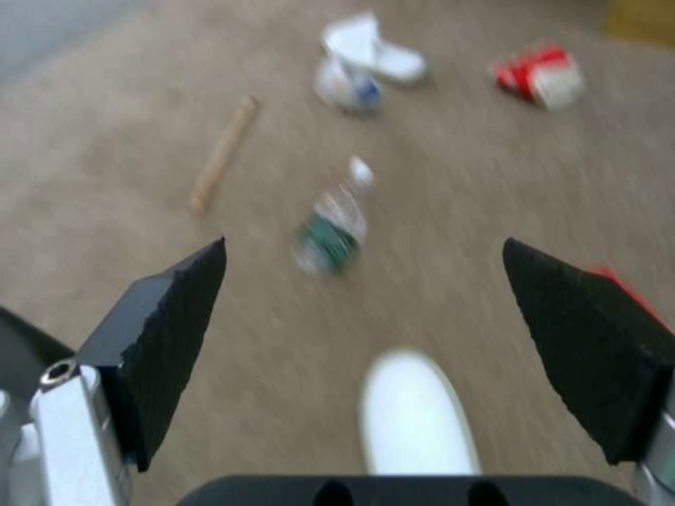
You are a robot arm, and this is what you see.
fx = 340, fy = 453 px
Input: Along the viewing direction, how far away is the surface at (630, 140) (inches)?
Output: 22.3 in
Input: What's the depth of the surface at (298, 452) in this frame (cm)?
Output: 37.2 cm
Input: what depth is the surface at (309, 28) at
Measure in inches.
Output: 34.1 in
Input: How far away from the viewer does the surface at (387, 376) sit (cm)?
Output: 37.7 cm
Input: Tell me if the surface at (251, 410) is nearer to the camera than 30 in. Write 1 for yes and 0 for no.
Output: 1
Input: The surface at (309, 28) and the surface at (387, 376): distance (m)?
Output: 0.739 m
